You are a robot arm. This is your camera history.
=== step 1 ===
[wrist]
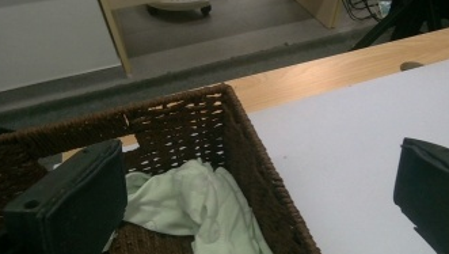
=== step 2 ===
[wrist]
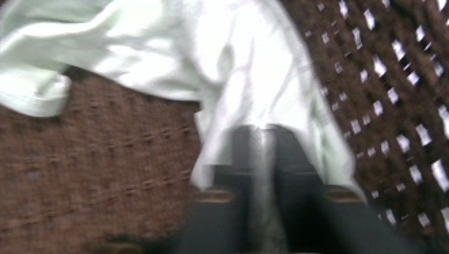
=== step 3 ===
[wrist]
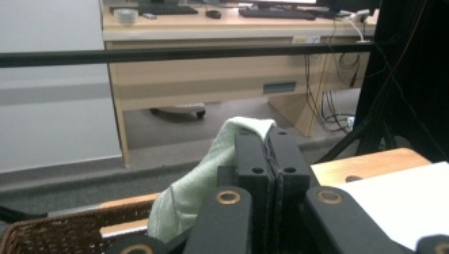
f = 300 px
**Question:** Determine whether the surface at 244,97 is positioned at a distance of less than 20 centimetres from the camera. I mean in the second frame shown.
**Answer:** Yes

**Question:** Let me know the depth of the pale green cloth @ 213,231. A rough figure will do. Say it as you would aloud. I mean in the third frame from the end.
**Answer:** Twenty-three centimetres

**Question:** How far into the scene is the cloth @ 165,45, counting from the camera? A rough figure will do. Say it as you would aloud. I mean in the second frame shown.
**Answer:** Sixteen centimetres

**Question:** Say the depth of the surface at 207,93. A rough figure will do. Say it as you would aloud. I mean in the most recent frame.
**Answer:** One hundred sixty-one centimetres

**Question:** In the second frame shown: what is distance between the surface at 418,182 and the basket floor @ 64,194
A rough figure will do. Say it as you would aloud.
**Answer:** Sixteen centimetres

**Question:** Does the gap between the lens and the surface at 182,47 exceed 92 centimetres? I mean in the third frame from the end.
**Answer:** Yes

